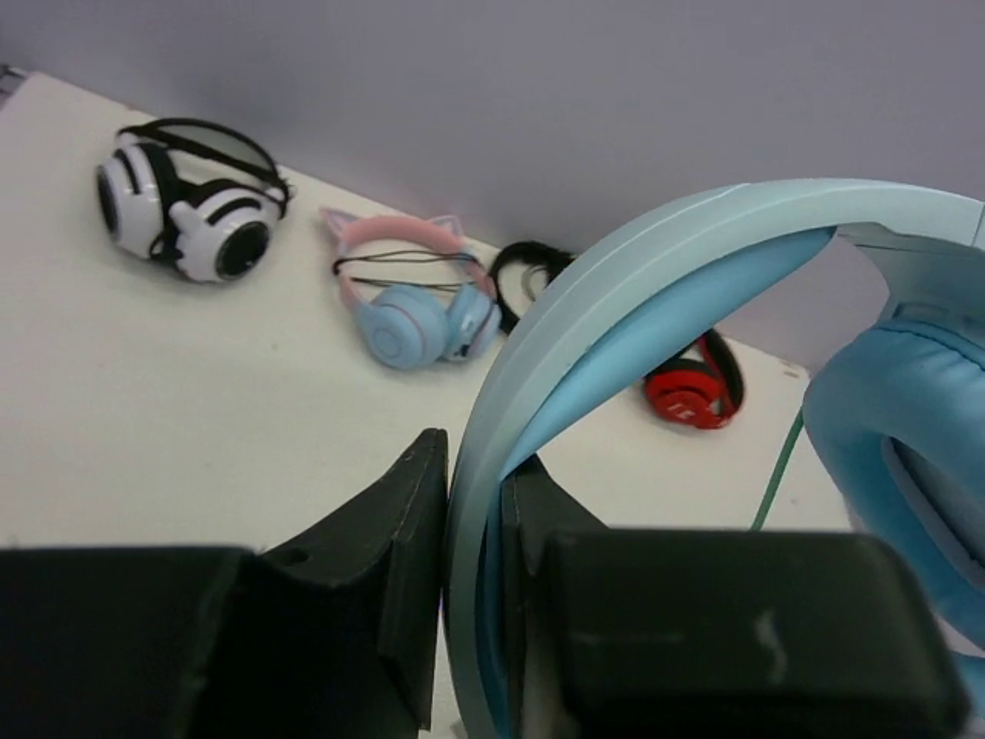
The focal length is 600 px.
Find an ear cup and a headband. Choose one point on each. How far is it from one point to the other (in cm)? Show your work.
Ear cup: at (405, 322), depth ≈ 57.2 cm
Headband: at (439, 234), depth ≈ 70.8 cm
Difference in the image plane ≈ 11.7 cm
Depth difference = 70.8 − 57.2 = 13.6 cm
Total distance = √(difference in the image plane² + depth difference²) = √(11.7² + 13.6²) = 17.9 cm
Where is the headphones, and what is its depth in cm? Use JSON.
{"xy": [210, 230], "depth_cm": 51.3}
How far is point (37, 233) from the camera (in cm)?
53.0
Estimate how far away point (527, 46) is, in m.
0.567
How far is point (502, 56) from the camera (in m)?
0.575
